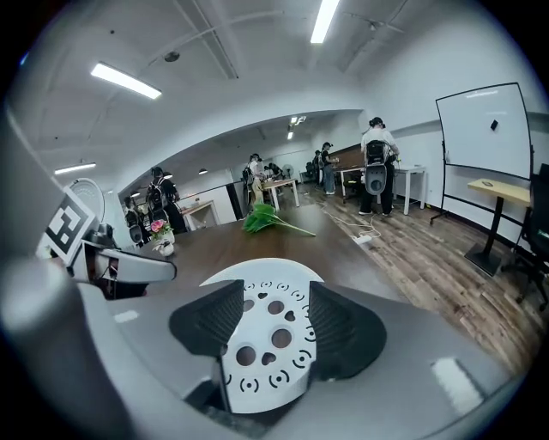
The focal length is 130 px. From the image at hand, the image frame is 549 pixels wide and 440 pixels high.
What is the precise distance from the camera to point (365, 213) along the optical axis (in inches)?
79.50

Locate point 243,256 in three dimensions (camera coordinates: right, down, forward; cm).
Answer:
(-9.3, 10.6, 33.9)

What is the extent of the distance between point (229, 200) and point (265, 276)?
285.7 cm

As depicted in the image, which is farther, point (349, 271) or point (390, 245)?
point (390, 245)

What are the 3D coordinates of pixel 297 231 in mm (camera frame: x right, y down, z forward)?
(64, 45, 410)

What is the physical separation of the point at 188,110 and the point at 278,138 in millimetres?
3621

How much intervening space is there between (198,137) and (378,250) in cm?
381.4

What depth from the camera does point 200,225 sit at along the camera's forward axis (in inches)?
99.69

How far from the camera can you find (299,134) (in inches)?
191.21

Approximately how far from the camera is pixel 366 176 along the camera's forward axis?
5.469 feet

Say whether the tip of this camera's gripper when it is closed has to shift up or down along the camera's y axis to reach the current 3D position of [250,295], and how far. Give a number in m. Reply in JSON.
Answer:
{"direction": "down", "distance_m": 0.081}

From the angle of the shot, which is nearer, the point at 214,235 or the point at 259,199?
the point at 214,235

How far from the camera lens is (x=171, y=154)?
8.270 feet

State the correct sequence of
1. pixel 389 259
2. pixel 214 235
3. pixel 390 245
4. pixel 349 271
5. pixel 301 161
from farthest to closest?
pixel 301 161, pixel 390 245, pixel 389 259, pixel 214 235, pixel 349 271

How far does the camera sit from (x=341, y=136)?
3591mm

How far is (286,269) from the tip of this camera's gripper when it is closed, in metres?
0.12

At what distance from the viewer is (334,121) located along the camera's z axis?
3.62 metres

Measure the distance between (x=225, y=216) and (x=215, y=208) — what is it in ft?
0.96

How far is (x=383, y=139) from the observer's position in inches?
54.26

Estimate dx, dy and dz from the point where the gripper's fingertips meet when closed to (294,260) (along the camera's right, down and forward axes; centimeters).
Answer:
(4.6, 4.3, 17.3)

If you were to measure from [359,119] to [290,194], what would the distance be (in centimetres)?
342.6

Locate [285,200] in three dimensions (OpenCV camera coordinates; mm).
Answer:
(265, -559, 4257)

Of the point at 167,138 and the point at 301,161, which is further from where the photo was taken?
the point at 301,161

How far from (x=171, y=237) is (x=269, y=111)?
113.00 inches

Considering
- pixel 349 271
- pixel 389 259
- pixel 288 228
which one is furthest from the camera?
pixel 389 259

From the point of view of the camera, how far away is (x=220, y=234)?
545 millimetres

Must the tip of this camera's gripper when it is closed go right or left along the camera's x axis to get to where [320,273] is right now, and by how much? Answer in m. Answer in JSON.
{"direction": "right", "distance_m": 0.087}
